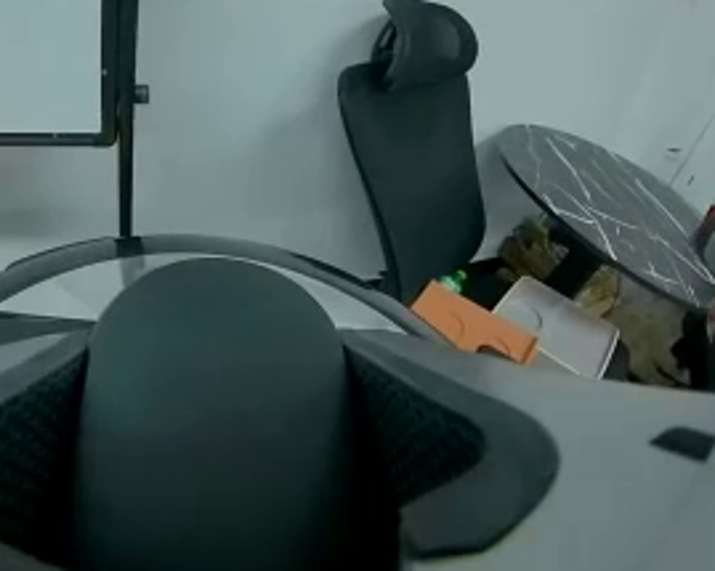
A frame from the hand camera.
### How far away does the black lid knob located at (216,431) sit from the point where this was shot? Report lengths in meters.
approx. 0.097 m

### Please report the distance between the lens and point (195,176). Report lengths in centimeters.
approx. 83.3 cm

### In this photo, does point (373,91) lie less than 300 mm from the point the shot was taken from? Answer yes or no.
no

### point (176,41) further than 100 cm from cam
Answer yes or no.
no

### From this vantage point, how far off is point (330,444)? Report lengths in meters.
approx. 0.113 m

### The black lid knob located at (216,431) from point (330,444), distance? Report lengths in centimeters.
approx. 3.1 cm

